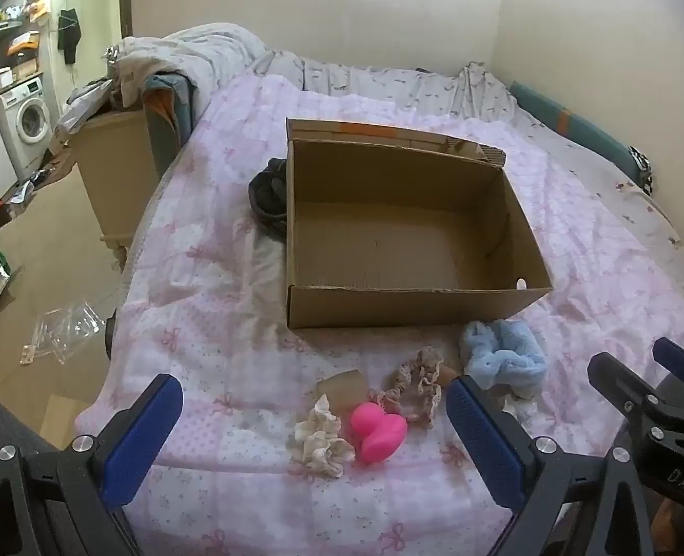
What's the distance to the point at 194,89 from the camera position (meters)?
0.486 meters.
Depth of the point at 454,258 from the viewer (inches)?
16.2 inches.
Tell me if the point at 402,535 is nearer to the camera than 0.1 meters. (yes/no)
No.
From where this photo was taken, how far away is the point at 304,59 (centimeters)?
117.2 centimeters.
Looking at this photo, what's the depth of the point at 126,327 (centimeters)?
30.3 centimeters.
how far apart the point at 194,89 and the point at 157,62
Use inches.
3.9 inches.
